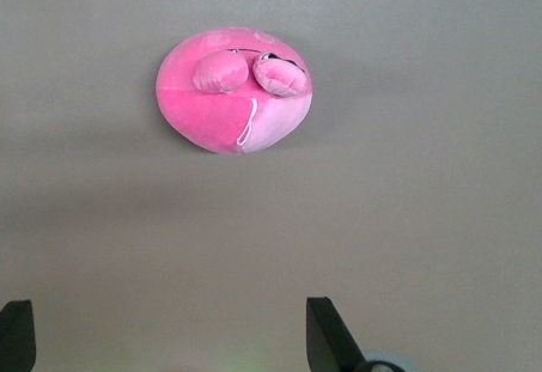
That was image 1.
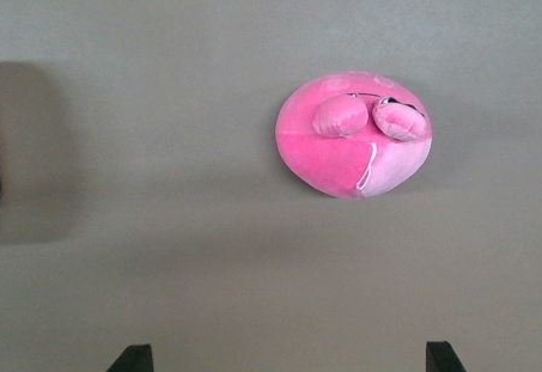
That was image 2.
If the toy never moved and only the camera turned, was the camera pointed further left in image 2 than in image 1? yes
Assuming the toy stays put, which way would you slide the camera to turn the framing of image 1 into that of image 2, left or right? left
